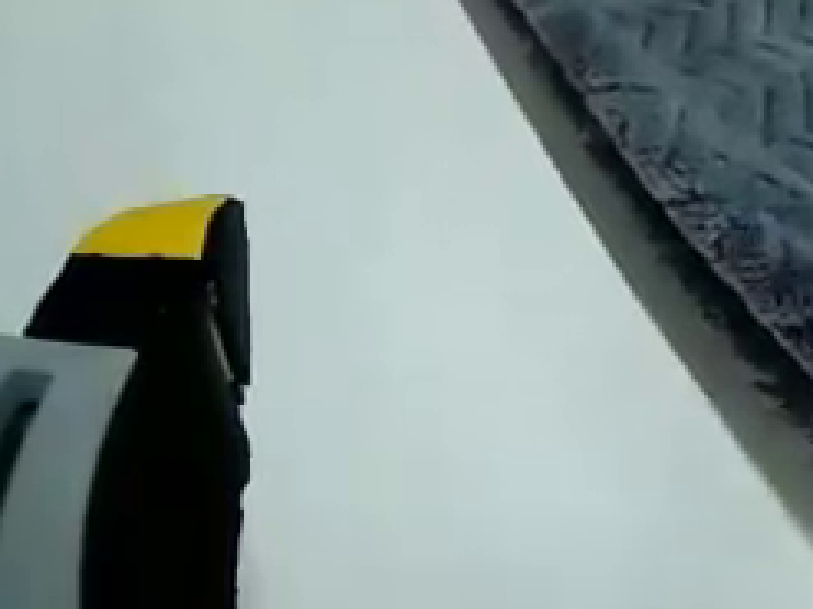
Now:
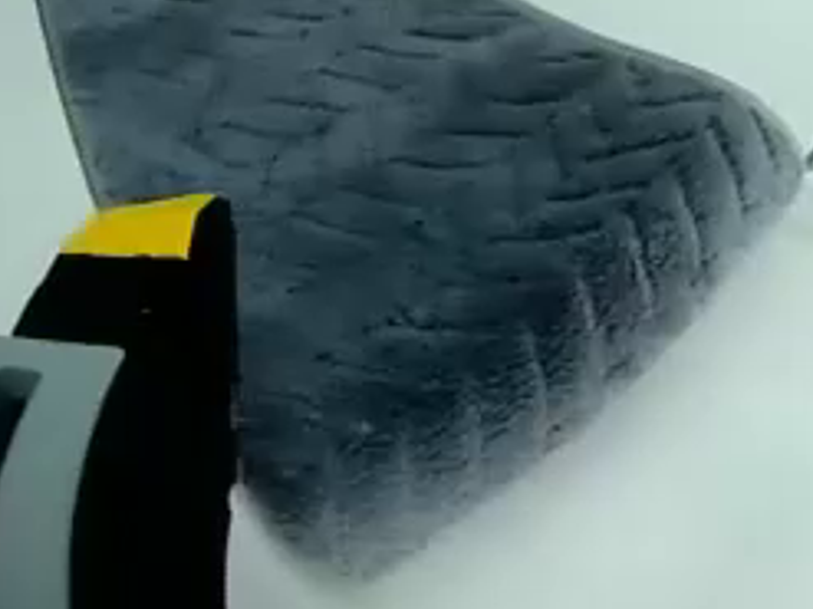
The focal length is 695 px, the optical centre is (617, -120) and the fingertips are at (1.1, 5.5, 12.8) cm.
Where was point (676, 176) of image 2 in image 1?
out of view
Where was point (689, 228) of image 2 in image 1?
out of view
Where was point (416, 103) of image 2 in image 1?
out of view
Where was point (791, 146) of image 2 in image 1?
out of view
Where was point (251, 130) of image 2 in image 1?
out of view
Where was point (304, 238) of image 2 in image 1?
out of view
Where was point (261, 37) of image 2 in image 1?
[790, 57]
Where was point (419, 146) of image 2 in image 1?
out of view
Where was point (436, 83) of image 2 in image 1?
out of view
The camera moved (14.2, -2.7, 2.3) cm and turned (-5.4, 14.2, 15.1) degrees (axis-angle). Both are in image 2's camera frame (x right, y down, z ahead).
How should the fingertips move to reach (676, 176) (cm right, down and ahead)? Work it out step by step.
In image 1: out of view, so can't triangulate
Depth ≈ 16.9 cm
Right of the camera ≈ 1.5 cm
Down from the camera ≈ 7.7 cm
From the fingertips = (right, down, depth) − fingertips = (1.5, 7.7, 16.9) − (1.1, 5.5, 12.8) = (0.4, 2.2, 4.1) cm
Is that point where the fingertips would close? no
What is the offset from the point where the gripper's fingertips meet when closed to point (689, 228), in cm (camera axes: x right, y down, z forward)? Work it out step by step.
In image 1: out of view, so can't triangulate
Depth ≈ 15.6 cm
Right of the camera ≈ 1.8 cm
Down from the camera ≈ 8.6 cm
From the fingertips = (right, down, depth) − fingertips = (1.8, 8.6, 15.6) − (1.1, 5.5, 12.8) = (0.7, 3.1, 2.8) cm
Is that point where the fingertips would close? no
